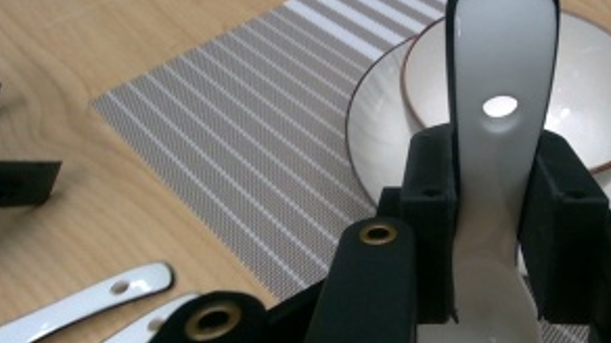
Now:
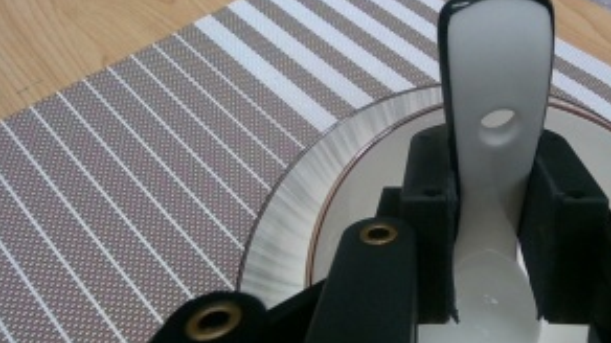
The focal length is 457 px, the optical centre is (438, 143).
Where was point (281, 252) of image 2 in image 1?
[369, 118]
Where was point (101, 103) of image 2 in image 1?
[227, 53]
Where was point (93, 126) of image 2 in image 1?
[224, 66]
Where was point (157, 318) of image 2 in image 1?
[285, 169]
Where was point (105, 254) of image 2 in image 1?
[245, 136]
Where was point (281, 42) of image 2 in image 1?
[347, 14]
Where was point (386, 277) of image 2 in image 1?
on the gripper
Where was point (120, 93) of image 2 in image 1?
[238, 46]
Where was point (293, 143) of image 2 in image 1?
[364, 72]
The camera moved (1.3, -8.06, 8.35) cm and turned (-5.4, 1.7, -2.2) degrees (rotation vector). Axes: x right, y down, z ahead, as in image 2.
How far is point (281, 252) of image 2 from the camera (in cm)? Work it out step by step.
In image 1: (369, 118)
Lens distortion: small
Without the rotation = (369, 118) rotated by (5.4, -1.7, 2.2) degrees = (356, 71)
Shift in y = 71 − 252 = -181 px
Pixels from centre = 71 − 143 = -72 px
Depth = (focal length × move down − pixels from centre × move ahead) / shift = (457 × (-8.06) − (-72) × 8.35) / (-181) = (-3683.42 − (-601.2)) / (-181) = -3082.22 / (-181) = 17.0 cm
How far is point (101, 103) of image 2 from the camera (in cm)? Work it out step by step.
In image 1: (227, 53)
Lens distortion: small
Without the rotation = (227, 53) rotated by (5.4, -1.7, 2.2) degrees = (209, -3)
Shift in x = 209 − 101 = 108 px
Pixels from centre = 209 − 438 = -229 px
Depth = (focal length × move right − pixels from centre × move ahead) / shift = (457 × 1.3 − (-229) × 8.35) / 108 = (594.1 − (-1912.15)) / 108 = 2506.25 / 108 = 23.2 cm
